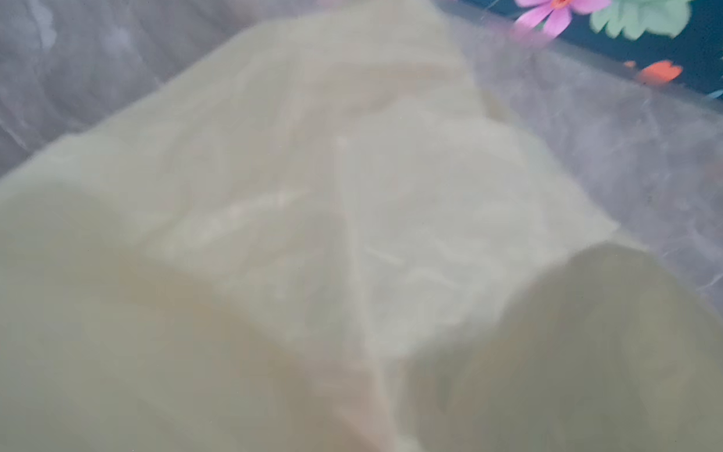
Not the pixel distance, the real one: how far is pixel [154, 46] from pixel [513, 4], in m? 0.254 metres
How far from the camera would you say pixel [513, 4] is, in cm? 32.1 centimetres
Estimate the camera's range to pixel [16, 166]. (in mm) 125 millimetres
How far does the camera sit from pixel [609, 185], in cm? 29.8 centimetres
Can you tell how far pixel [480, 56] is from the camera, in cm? 27.5 centimetres
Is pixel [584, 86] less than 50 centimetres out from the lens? yes
